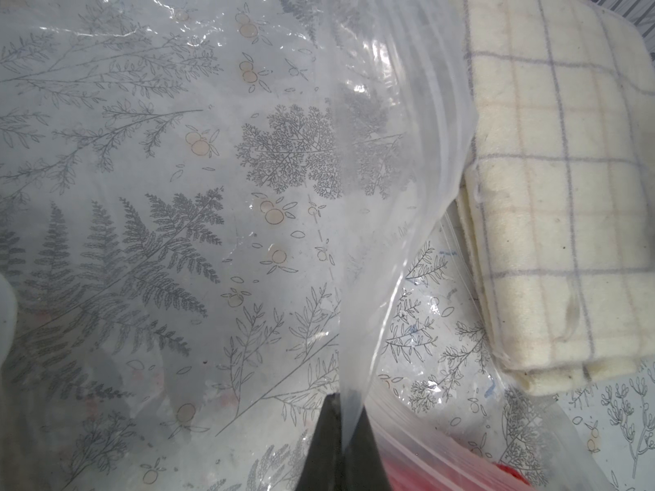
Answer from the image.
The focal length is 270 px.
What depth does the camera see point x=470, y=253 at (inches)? 7.1
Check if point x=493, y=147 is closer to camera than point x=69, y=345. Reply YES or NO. NO
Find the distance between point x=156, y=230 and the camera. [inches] 6.2
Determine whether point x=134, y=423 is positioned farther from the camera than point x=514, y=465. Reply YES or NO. NO
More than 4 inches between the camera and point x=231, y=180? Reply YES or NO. YES
